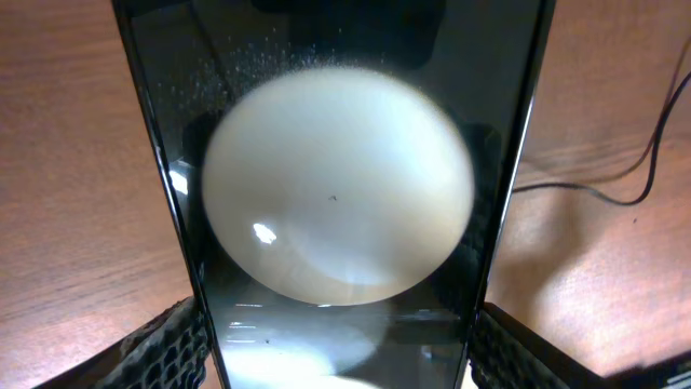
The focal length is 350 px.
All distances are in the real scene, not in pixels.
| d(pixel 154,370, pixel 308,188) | 46 mm |
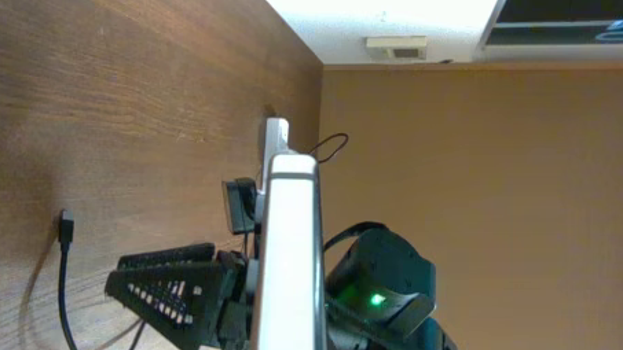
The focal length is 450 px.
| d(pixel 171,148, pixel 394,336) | 315 mm |
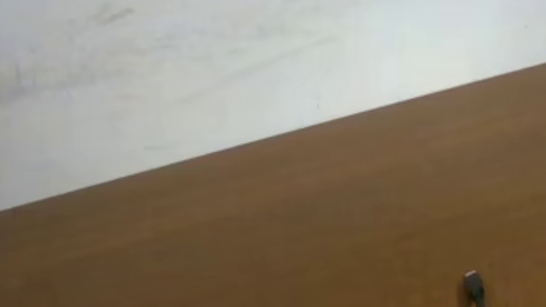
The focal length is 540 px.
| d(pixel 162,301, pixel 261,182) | 169 mm |
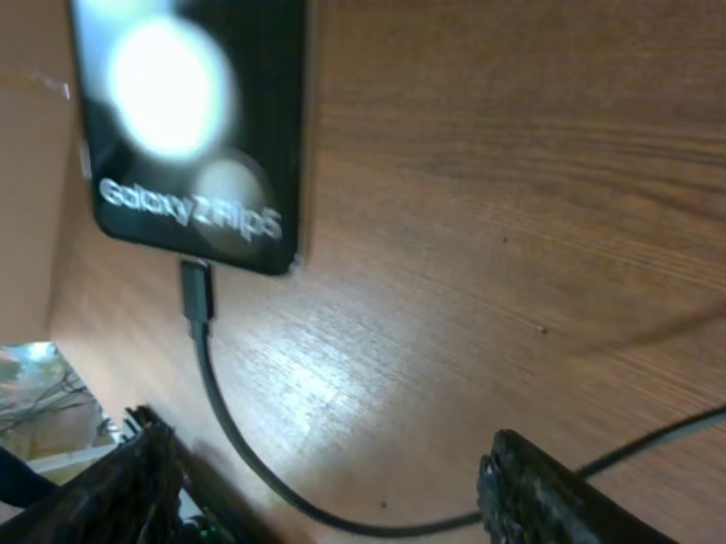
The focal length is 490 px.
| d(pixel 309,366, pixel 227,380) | 109 mm |
